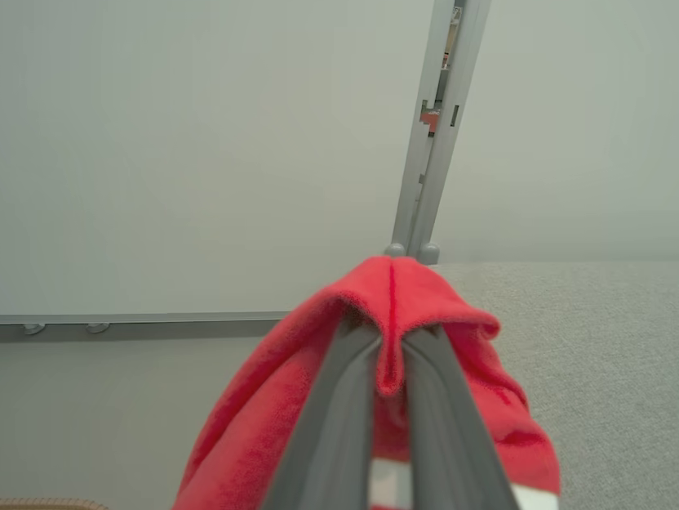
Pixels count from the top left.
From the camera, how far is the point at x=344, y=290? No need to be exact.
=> Maybe 4 in.
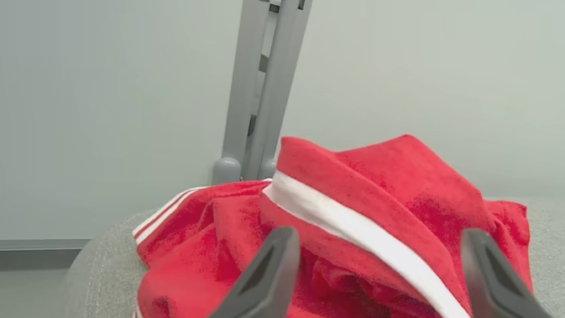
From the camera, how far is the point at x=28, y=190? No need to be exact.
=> Maybe 24 in.
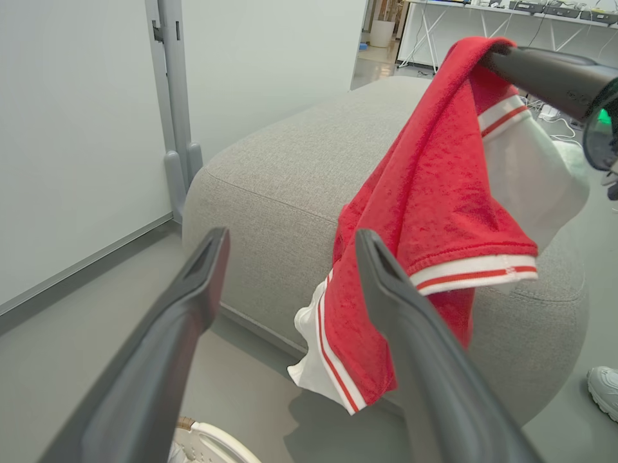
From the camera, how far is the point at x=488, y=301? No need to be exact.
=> Maybe 13 in.
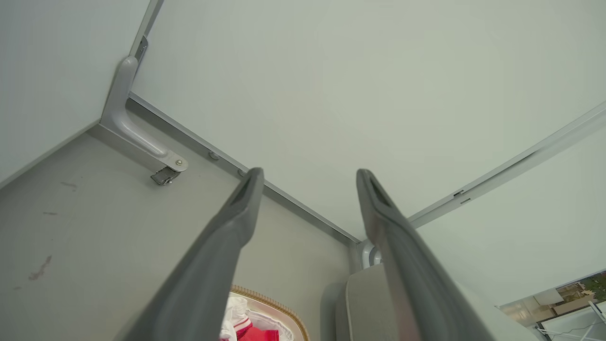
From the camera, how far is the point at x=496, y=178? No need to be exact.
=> Maybe 29 in.
